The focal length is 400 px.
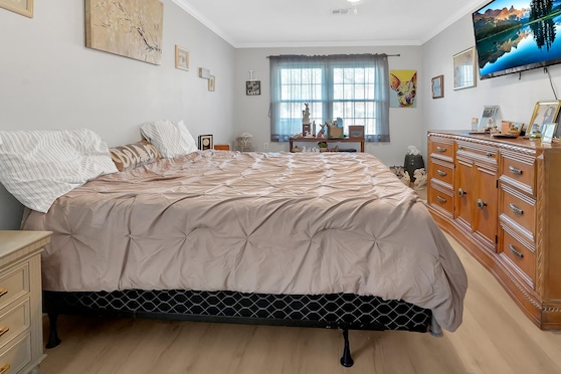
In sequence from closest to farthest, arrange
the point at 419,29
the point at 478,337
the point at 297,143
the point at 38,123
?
the point at 478,337 < the point at 38,123 < the point at 419,29 < the point at 297,143

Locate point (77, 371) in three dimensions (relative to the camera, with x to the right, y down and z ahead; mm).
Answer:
(-845, 771, 1700)

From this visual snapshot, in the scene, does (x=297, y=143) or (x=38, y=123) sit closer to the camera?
(x=38, y=123)

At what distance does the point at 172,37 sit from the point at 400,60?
12.5ft

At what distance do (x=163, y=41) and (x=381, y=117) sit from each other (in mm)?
3776

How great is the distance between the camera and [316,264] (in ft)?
5.51

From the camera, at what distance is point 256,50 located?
656 centimetres

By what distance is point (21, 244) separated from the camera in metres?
1.49

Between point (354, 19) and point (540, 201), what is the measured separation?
3.76 metres

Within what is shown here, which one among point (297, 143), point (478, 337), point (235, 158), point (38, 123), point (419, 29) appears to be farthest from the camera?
point (297, 143)

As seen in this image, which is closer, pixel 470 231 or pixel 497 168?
pixel 497 168

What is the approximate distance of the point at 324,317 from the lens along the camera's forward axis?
1732mm

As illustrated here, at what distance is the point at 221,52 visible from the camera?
5835 mm

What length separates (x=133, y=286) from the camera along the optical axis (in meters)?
1.79

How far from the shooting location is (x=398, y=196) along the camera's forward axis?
182 centimetres

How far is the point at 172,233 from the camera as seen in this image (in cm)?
177

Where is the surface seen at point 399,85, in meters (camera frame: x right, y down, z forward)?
(1.93, -1.63, 6.41)

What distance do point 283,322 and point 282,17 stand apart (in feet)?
13.7

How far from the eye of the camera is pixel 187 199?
6.01 feet

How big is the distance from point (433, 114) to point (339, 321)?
16.2 feet

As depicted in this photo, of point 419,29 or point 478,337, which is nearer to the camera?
point 478,337

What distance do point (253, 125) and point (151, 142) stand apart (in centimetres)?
337

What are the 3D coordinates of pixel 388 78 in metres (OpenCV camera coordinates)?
(1.74, -1.73, 6.39)
